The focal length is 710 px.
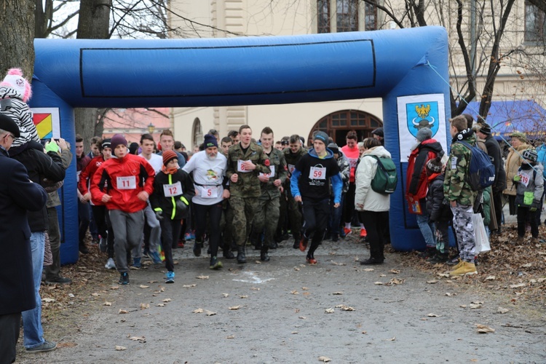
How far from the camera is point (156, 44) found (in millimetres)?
10289

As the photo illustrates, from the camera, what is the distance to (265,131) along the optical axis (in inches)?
452

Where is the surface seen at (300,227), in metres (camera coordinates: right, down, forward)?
(0.48, 0.80, 12.55)

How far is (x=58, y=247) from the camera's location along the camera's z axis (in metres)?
9.12

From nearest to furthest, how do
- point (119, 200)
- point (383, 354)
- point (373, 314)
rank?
point (383, 354)
point (373, 314)
point (119, 200)

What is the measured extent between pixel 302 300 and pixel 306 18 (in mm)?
20014

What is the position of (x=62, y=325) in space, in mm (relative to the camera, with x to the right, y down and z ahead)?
(-2063, 1412, 6965)

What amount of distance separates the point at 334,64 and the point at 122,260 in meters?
4.05

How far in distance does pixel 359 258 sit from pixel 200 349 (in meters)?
5.38

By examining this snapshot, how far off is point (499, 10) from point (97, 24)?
35.4 feet

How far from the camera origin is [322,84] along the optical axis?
10312 millimetres

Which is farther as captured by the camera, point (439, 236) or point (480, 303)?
point (439, 236)

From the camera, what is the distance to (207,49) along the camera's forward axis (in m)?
10.2

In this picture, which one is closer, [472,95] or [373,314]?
[373,314]

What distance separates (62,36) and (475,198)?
21004mm

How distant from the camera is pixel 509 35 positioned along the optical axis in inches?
856

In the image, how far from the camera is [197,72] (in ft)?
33.3

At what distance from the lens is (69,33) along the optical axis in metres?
25.2

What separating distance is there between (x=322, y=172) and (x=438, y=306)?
11.4ft

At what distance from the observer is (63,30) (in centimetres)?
2853

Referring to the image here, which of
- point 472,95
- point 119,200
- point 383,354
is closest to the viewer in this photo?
point 383,354

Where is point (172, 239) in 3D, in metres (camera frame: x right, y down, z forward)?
(-1.37, 0.79, 9.67)

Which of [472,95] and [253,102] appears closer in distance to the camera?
[253,102]
